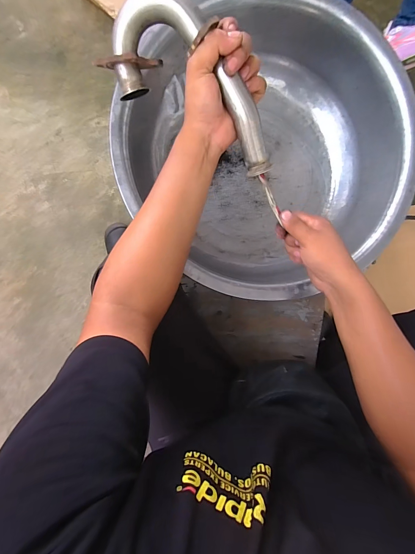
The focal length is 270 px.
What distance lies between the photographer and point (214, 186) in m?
0.577

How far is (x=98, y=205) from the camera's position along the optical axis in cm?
90.2

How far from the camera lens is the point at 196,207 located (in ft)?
1.130

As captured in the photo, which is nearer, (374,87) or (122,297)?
(122,297)

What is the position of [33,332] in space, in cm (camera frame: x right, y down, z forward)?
(-57.1, 18.3, 88.3)

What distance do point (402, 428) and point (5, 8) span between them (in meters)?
1.412

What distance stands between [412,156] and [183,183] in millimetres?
420

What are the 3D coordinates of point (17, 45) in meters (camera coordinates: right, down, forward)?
(-0.595, -0.724, 0.844)

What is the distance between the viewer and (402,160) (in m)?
0.488

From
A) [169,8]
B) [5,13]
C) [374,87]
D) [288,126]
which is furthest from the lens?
[5,13]

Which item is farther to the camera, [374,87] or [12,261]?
[12,261]

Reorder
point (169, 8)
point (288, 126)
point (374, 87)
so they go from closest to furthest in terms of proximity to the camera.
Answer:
1. point (169, 8)
2. point (374, 87)
3. point (288, 126)

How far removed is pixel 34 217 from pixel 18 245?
0.344ft

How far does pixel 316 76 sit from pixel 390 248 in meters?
0.667

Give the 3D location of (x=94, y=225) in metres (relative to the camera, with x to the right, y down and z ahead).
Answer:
(-0.376, -0.172, 0.898)

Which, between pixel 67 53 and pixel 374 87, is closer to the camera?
pixel 374 87

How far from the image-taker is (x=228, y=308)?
0.602m

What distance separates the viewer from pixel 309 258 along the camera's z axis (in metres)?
0.366

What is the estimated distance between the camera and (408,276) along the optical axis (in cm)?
97.8

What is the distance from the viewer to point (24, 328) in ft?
2.899

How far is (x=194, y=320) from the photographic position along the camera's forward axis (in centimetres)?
47.0

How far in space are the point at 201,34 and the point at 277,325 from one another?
20.29 inches

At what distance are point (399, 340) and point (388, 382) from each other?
0.052 m
